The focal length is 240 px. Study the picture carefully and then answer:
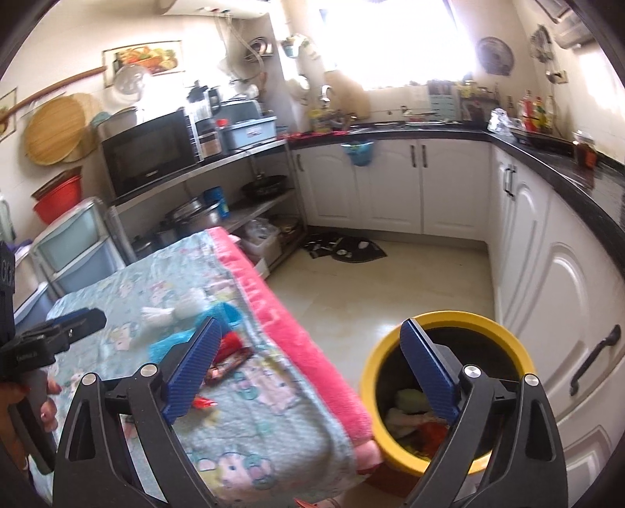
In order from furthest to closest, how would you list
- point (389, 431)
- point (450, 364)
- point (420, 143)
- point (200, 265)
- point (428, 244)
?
point (428, 244) > point (420, 143) > point (200, 265) > point (389, 431) > point (450, 364)

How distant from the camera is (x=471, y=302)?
0.95 metres

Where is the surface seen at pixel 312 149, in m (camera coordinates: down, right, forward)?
(-0.697, 0.012, 1.455)

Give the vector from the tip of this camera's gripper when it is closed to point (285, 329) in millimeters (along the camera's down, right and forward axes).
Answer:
(74, -39, 219)

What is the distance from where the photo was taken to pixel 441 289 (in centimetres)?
108.6

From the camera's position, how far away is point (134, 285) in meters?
0.55

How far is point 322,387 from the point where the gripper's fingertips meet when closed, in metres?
0.17

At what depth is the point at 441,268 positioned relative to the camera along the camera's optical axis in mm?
1216

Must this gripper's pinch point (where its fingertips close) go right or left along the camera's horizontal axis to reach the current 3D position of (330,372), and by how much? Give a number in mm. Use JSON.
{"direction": "right", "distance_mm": 24}

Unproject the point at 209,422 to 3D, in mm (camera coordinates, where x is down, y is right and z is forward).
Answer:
(203, -123, 222)

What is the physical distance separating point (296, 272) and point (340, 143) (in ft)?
2.77

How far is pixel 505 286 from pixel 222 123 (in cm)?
164.3

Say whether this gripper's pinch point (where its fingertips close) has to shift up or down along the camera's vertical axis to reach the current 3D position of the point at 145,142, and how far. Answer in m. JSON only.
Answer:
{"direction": "up", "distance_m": 0.497}

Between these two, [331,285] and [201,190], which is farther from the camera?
[201,190]

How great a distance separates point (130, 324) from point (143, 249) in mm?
783

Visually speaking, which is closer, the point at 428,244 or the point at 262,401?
the point at 262,401

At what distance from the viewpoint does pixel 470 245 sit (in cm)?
123.5

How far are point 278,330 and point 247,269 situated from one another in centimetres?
21.4

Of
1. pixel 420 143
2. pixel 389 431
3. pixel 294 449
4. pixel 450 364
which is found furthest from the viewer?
pixel 420 143

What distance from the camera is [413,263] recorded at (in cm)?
132.2

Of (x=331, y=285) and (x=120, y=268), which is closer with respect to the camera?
(x=120, y=268)

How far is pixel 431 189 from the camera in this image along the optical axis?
47.38 inches

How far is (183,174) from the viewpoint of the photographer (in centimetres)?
93.3

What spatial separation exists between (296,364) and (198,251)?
510mm

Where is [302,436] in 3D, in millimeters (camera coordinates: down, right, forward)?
(189, -8, 200)

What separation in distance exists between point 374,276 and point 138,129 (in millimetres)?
1378

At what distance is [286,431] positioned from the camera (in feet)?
0.68
